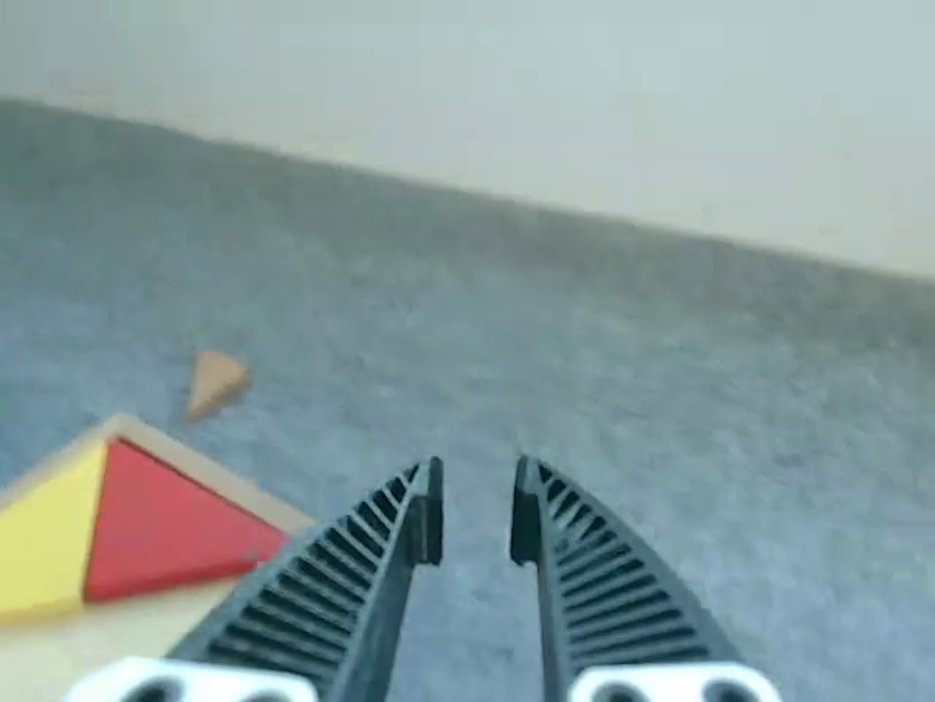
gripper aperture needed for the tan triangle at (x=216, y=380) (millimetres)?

21 mm

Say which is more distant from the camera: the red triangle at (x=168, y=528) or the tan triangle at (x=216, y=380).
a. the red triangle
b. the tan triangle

b. the tan triangle

